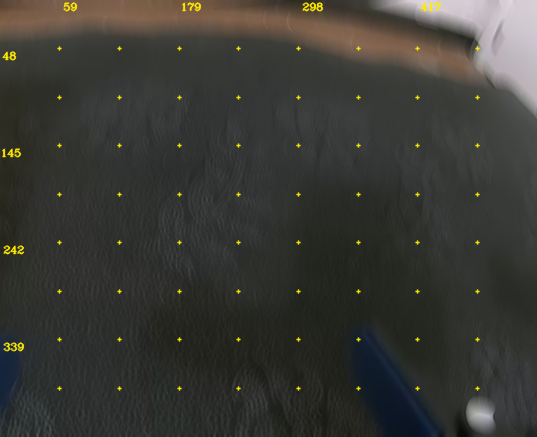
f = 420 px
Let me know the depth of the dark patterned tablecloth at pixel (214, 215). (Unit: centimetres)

27.7

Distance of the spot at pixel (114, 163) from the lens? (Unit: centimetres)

28.4

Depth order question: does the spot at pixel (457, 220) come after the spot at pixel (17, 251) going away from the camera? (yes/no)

yes

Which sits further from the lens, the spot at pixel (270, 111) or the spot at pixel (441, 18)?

spot at pixel (441, 18)

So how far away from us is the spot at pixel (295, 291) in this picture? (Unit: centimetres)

25.8

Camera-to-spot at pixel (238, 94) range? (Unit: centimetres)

36.5

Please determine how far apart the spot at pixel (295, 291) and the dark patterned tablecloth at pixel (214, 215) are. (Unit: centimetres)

7.4

